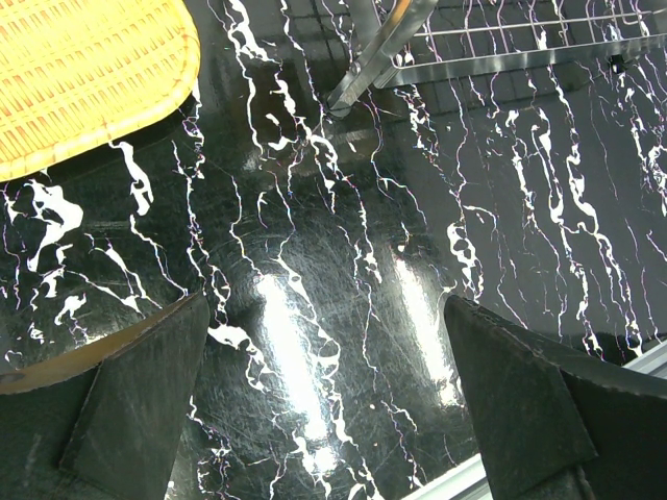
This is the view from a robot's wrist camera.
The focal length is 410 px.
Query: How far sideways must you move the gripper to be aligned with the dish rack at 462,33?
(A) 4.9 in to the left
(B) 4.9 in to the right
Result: B
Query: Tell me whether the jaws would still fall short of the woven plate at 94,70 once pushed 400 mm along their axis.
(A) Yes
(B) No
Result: B
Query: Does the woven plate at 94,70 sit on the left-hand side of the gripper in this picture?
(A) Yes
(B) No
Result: A
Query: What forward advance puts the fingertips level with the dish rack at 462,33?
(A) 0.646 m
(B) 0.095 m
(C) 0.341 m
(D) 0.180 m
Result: C
